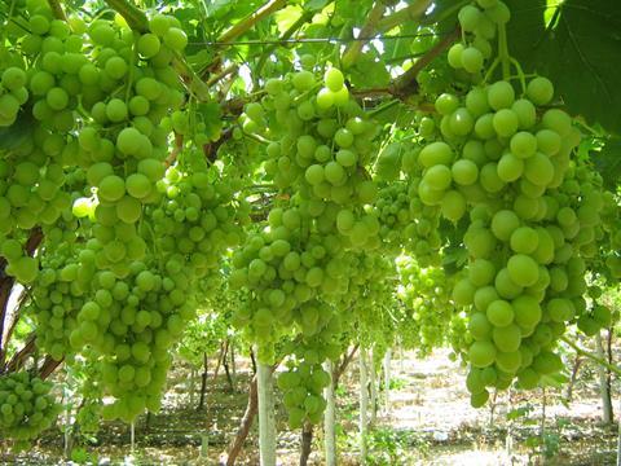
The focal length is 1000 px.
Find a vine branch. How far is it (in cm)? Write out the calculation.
Pixel: (412, 74)
Opposite edges: (393, 95), (458, 27)
Size in the image = √((458 - 393)² + (95 - 27)²) = 94 px
Real size ≈ 11.8 cm
Distance from the camera = focal length · real size / size in the image = 1000 · 11.8 / 94 = 125.5 cm
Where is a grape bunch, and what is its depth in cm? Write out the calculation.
Pixel: (512, 225)
Opposite edges: (502, 80), (525, 386)
Size in the image = √((525 - 502)² + (386 - 80)²) = 307 px
Real size ≈ 28.8 cm
Distance from the camera = focal length · real size / size in the image = 1000 · 28.8 / 307 = 93.8 cm
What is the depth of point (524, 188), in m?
0.920
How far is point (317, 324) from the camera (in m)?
1.316
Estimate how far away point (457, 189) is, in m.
0.958
